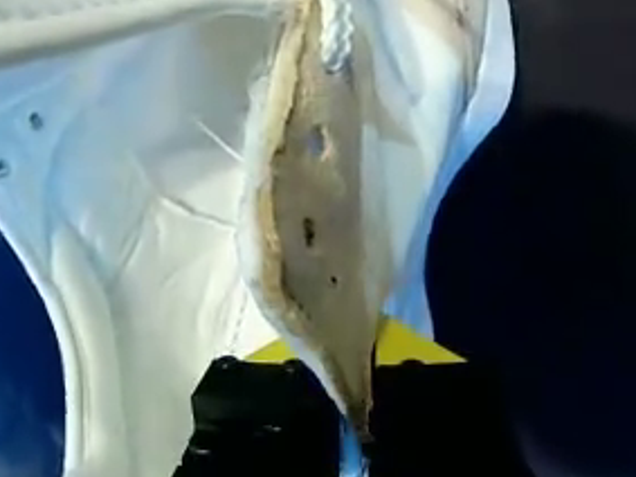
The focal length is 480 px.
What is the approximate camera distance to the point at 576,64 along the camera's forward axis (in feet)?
0.476

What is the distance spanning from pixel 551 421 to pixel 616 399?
0.027 m

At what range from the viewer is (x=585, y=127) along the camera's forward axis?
14.7 centimetres

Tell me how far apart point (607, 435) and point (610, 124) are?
123 millimetres

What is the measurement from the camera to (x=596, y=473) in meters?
0.155

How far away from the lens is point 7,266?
0.927 ft

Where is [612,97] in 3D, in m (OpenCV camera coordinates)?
(0.106, -0.046, 0.141)

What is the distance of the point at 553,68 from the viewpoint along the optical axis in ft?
0.488

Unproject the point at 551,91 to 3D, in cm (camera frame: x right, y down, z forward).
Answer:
(8.5, -5.1, 15.0)

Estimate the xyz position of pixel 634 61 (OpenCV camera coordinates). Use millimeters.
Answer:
(116, -60, 136)

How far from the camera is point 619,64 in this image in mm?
139

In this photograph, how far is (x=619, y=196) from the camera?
14.5 cm

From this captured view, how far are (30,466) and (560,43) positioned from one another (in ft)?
1.490

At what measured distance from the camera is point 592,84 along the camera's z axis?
14.4cm

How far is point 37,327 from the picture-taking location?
27.3cm
